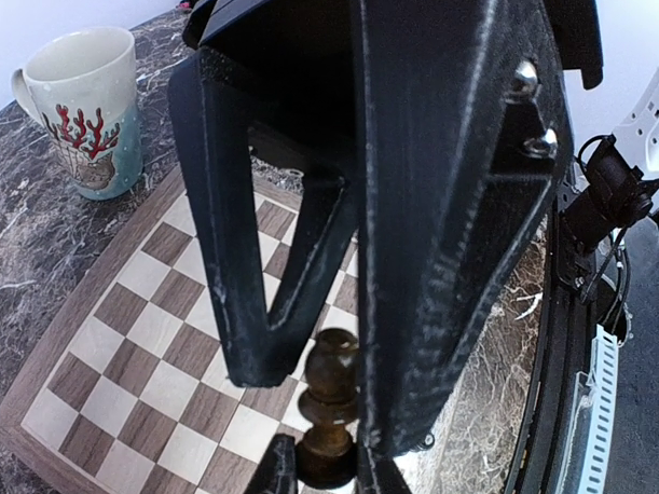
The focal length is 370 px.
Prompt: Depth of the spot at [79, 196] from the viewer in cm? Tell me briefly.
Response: Roughly 29.8 cm from the viewpoint.

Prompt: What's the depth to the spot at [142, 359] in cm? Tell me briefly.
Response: Around 21.2 cm.

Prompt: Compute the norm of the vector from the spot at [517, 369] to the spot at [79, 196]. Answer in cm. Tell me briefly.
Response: I'd say 44.2 cm.

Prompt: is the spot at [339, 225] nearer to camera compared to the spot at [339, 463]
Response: No.

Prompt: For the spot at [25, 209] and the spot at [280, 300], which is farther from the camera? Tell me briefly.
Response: The spot at [25, 209], it's more distant.

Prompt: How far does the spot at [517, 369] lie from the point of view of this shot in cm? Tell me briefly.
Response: About 29.6 cm from the camera.

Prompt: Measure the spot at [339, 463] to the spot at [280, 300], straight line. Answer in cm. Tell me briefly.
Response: About 4.3 cm.

